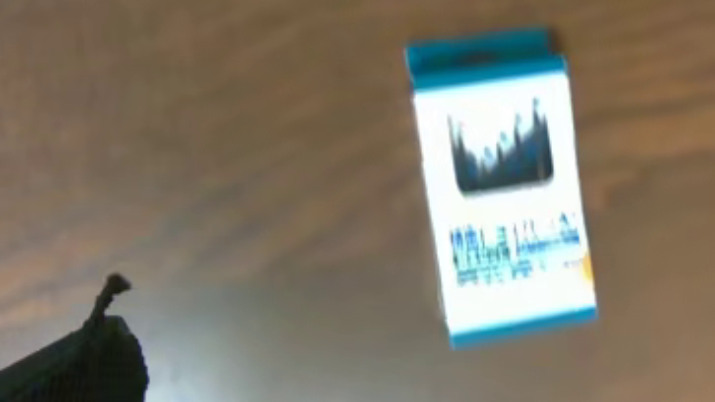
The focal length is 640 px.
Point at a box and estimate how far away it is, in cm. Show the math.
Location: (491, 79)
Endpoints: (482, 36), (524, 331)
Apparent size = √((524 − 482)² + (331 − 36)²) = 298 px
Actual size ≈ 14.9 cm
Distance = focal length × actual size / apparent size = 640 × 14.9 / 298 = 32.0 cm
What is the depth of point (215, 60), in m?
0.311
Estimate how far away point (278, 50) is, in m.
0.315
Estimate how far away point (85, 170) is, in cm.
30.4
